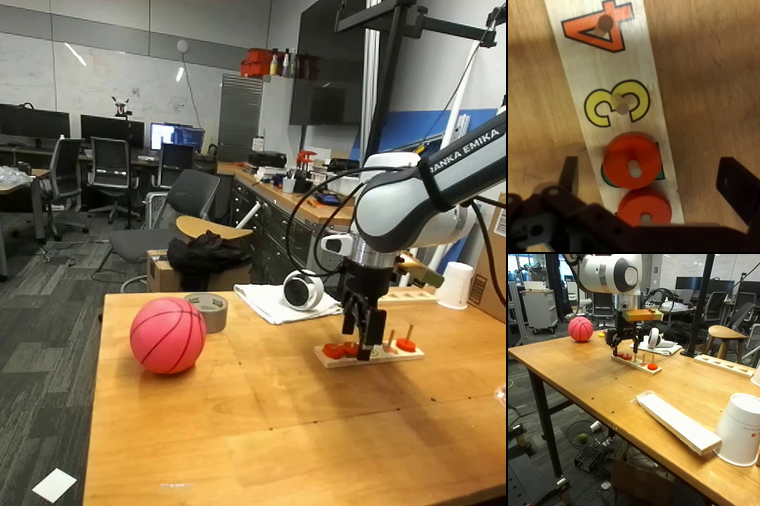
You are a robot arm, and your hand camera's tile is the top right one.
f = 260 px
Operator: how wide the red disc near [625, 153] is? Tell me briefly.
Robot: I'd say 0.038 meters.
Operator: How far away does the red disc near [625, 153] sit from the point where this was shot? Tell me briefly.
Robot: Maybe 0.171 meters.
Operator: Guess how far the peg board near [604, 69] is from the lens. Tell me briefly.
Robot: About 0.167 meters from the camera.
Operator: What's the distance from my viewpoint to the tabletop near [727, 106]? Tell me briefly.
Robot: It's 0.178 meters away.
